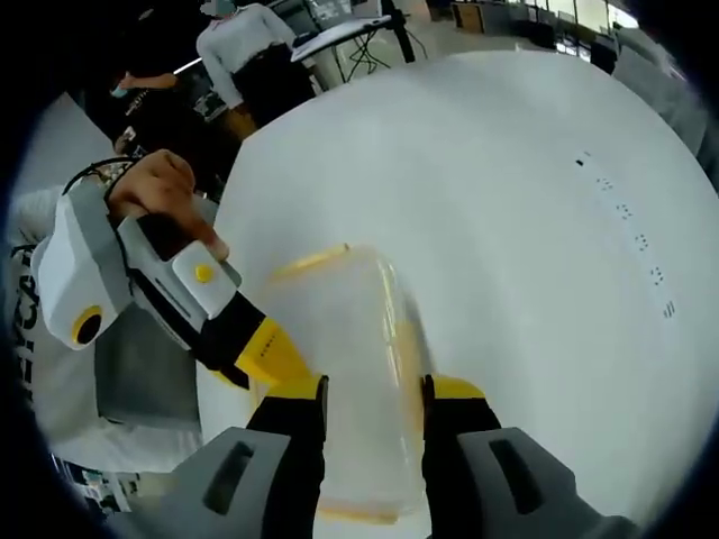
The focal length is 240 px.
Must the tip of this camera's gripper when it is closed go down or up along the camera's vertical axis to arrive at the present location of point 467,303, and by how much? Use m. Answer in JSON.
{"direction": "up", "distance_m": 0.030}

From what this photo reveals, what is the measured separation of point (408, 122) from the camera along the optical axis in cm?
30.7

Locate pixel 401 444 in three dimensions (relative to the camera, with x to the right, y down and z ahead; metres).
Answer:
(0.026, 0.136, 0.154)

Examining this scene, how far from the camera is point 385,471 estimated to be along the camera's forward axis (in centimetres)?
14.7

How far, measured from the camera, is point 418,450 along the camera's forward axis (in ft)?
0.483

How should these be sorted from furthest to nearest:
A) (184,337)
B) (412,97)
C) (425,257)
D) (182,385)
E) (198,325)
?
(412,97)
(182,385)
(425,257)
(184,337)
(198,325)

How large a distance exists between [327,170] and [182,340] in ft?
0.935

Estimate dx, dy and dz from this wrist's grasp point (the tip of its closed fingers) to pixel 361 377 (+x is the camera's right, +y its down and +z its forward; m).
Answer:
(-0.018, 0.034, 0.063)

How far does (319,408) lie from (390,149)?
0.309 m

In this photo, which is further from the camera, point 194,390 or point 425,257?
point 194,390

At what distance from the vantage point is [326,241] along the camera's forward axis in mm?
262

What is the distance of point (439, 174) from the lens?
0.246 meters

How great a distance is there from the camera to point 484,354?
0.537 feet

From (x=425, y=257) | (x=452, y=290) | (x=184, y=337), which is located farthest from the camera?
(x=425, y=257)

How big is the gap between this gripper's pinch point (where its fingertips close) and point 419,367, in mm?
63

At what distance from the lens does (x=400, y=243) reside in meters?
0.229

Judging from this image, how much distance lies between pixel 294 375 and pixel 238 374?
0.227 feet

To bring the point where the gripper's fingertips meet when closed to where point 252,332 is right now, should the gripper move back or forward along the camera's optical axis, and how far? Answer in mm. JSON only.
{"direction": "back", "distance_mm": 31}

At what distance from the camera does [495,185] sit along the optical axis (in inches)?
8.51

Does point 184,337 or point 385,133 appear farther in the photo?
point 385,133

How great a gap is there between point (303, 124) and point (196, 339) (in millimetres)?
478

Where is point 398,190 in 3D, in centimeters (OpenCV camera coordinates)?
(3.3, -9.4, 25.7)

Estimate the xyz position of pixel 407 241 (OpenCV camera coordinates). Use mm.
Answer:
(37, -31, 227)

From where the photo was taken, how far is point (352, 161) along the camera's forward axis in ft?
1.009

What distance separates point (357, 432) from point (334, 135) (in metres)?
0.422

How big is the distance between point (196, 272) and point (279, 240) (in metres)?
0.220

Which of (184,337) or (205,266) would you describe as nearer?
(205,266)
